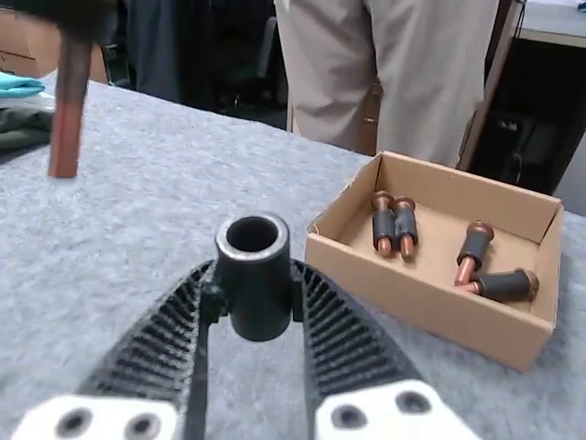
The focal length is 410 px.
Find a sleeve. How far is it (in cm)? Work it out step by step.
Location: (253, 260)
Endpoints: (218, 279), (290, 275)
Size in the image = √((290 − 218)² + (279 − 275)²) = 72 px
Real size ≈ 2.0 cm
Depth = focal length × real size / size in the image = 410 × 2.0 / 72 = 11.4 cm
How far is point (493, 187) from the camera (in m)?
0.345
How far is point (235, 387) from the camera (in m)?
0.233
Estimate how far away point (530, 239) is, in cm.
34.5
